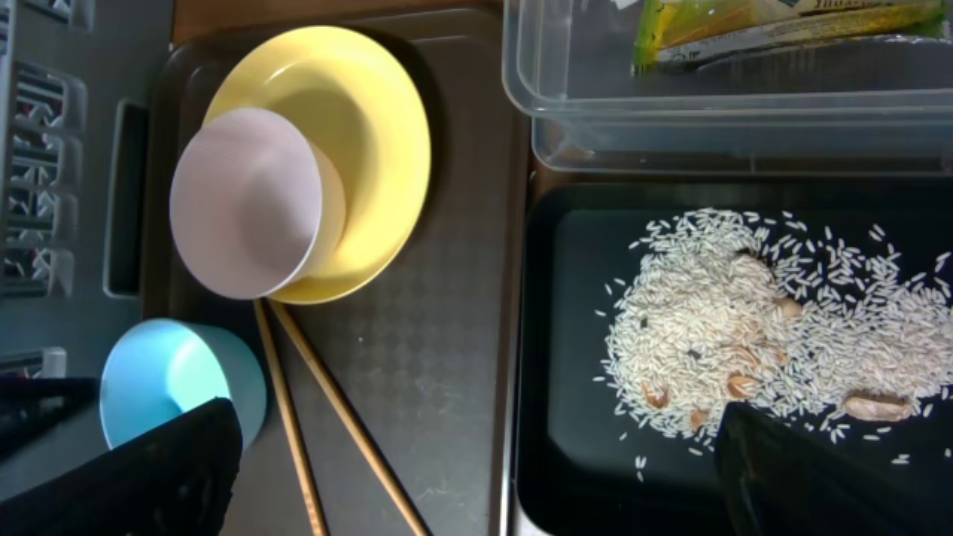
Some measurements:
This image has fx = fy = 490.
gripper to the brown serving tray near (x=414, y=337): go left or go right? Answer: left
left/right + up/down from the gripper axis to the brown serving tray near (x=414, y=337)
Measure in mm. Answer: 39 mm left, 104 mm down
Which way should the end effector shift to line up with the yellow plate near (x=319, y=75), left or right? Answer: left
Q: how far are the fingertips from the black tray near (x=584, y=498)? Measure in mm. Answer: 223 mm
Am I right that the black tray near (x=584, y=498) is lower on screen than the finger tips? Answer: yep
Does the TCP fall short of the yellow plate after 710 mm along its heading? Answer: nope
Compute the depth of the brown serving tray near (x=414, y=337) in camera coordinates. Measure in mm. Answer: 318 mm
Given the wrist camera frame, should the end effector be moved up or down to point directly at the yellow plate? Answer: up
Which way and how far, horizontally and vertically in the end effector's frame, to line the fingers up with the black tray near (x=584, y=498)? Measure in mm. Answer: 65 mm right, 170 mm down
